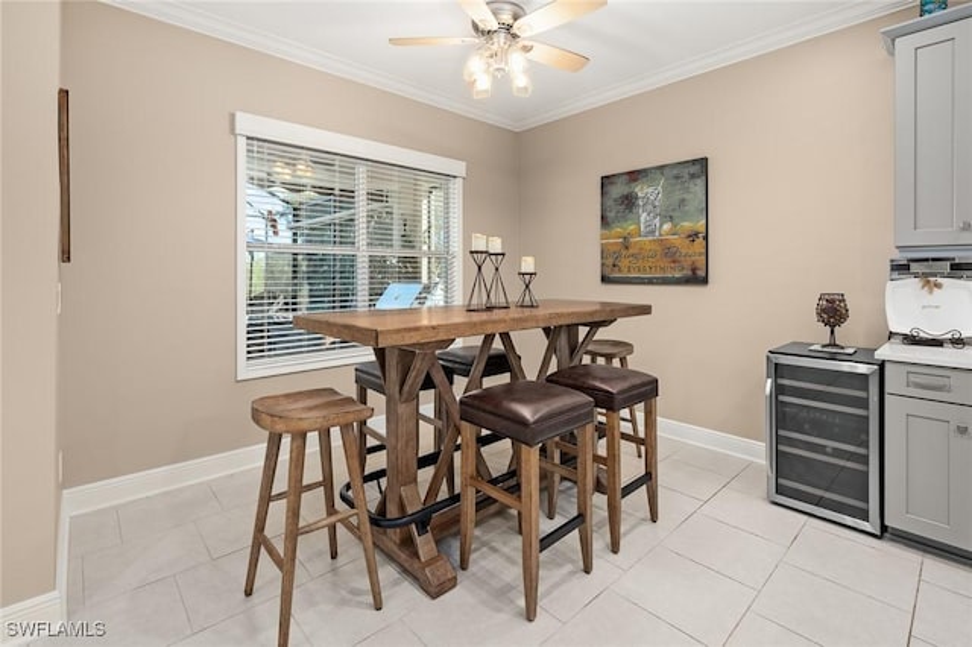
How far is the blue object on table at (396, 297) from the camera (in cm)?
400.4
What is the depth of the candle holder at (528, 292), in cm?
258.9
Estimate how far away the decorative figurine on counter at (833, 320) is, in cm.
258.2
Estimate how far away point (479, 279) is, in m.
2.354
